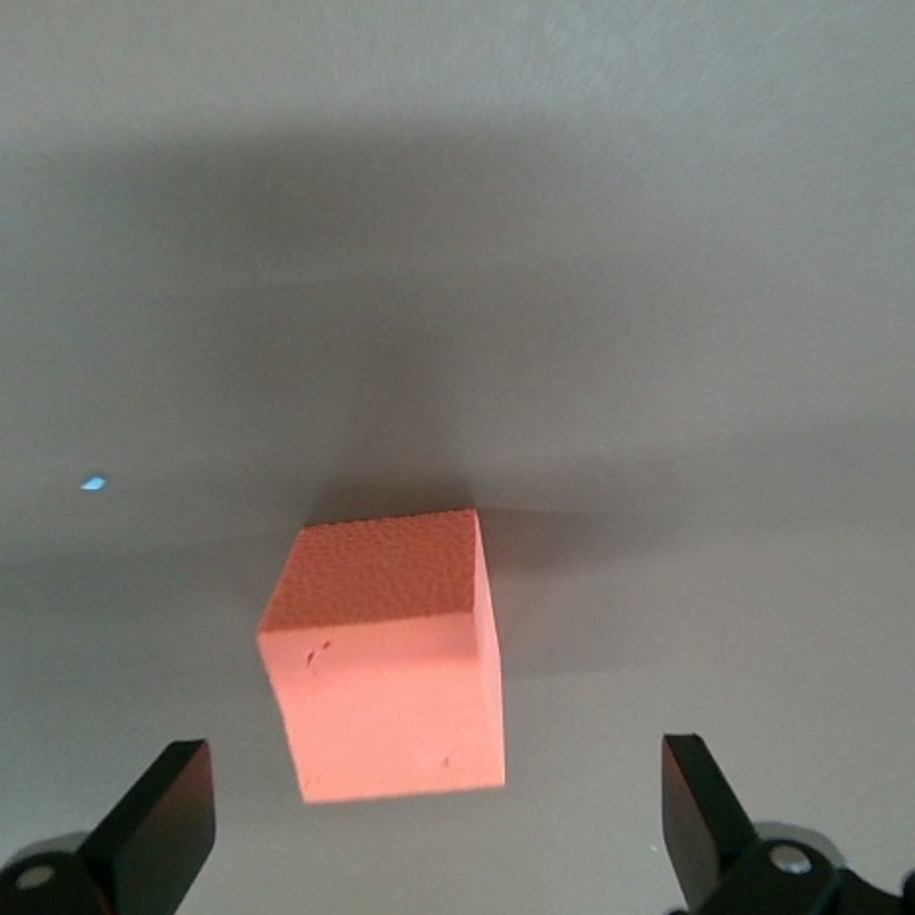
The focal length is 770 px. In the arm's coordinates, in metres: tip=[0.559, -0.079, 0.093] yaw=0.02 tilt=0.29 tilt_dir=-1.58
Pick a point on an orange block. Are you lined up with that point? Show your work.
Orange block: pixel (379, 651)
Spot straight below the gripper: (447, 627)
Gap right in the image ≈ -0.018 m
Gap up in the image ≈ -0.008 m
Image right, in the arm's axes = (cos(yaw), sin(yaw)) = (cos(0.02), sin(0.02)) = (1.000, 0.020)
Image up, in the arm's axes = (-sin(yaw), cos(yaw)) = (-0.020, 1.000)
Move = gap right × image right + gap up × image up = -0.018 × (1.000, 0.020) + (-0.008) × (-0.020, 1.000) = (-0.018, -0.008) m
Goal = tip + move = (0.559, -0.079) + (-0.018, -0.008) = (0.541, -0.087) m
Distance to move = √((-0.018)² + (-0.008)²) = 0.01970 m
Lined up (within 0.02 m)? 0.01970 < 0.02, so yes
